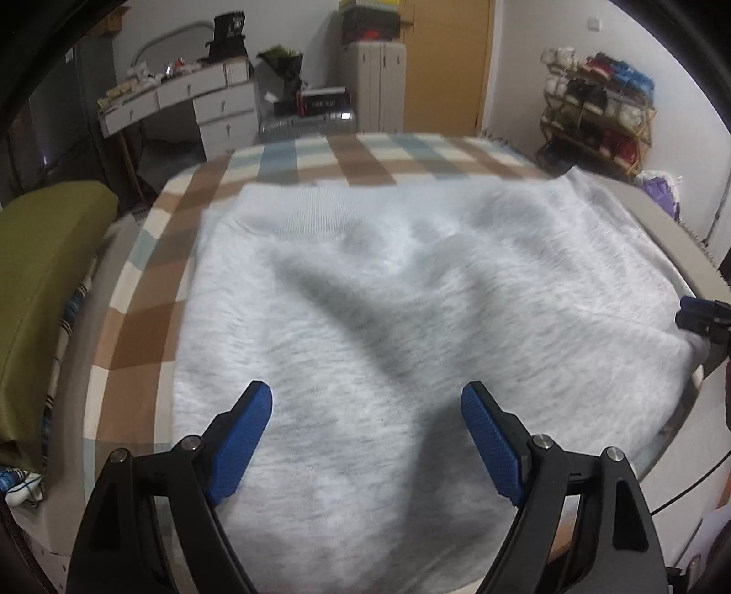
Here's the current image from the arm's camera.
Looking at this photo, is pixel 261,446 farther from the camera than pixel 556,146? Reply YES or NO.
NO
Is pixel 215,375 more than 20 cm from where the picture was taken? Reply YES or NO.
NO
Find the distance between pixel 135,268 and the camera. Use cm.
20.5 cm
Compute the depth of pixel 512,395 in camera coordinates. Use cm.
11.3 cm
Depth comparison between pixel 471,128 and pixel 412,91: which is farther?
pixel 471,128
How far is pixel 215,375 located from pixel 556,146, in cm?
178.8 cm
